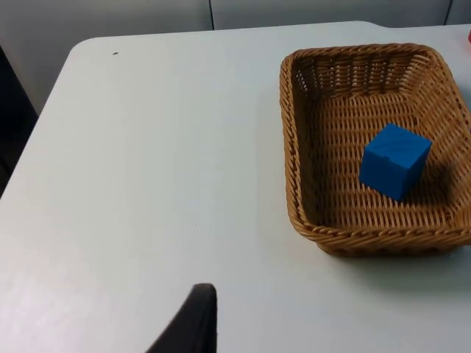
Operator: Can you tell whether the cube at (394, 161) is broader than 30 mm? Return a boolean.
Robot: True
